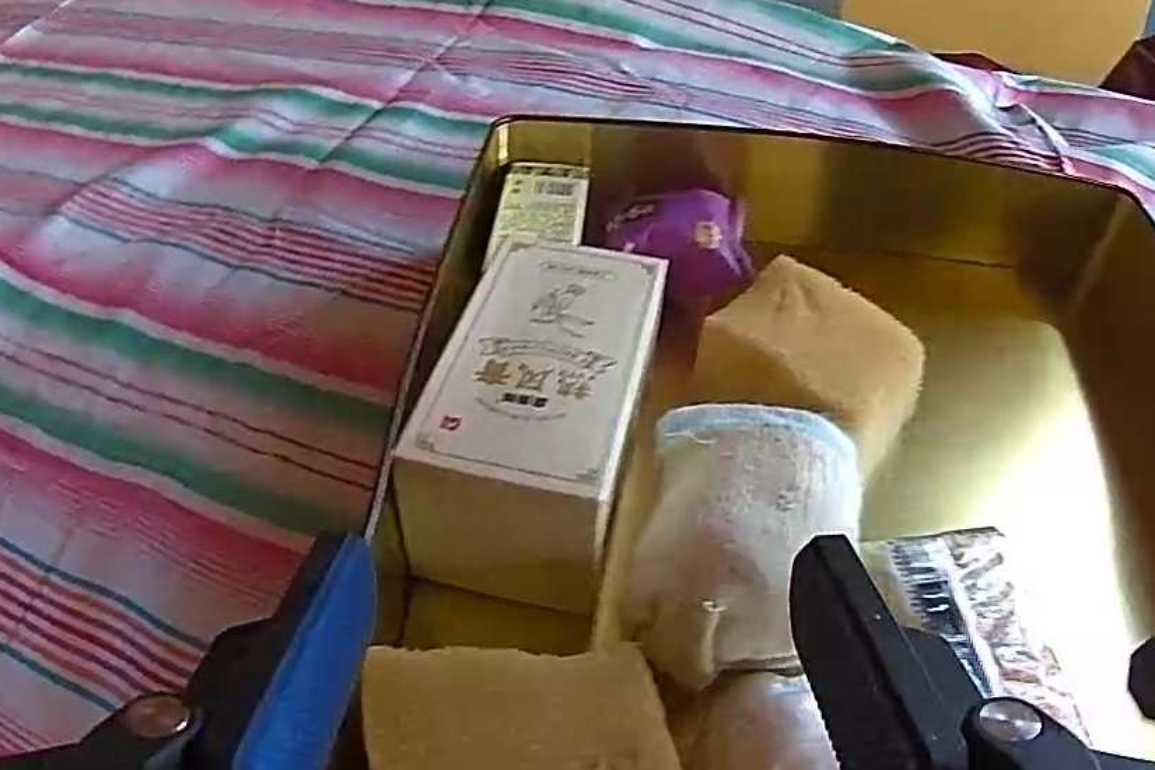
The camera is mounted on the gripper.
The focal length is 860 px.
Q1. Which is farther away in this picture, the yellow sponge at (791, 340) or the white box at (511, 448)?
A1. yellow sponge

Q2. Estimate the white box at (511, 448)'s real width, not how big it looks in the image. (Unit: millimetres) Digits only.
A2. 53

Q3. Camera-to-golden tray at (1094, 416) range? (Unit: millimetres) Digits only.
A3. 292

Q4. Length of the straight line joining the yellow sponge at (791, 340) and the white box at (511, 448)? (Unit: millimetres) Digits only.
A4. 104

Q5. Work out how far the purple packet at (690, 233) is from the camera's viewpoint. (Unit: millimetres) Digits only.
A5. 307

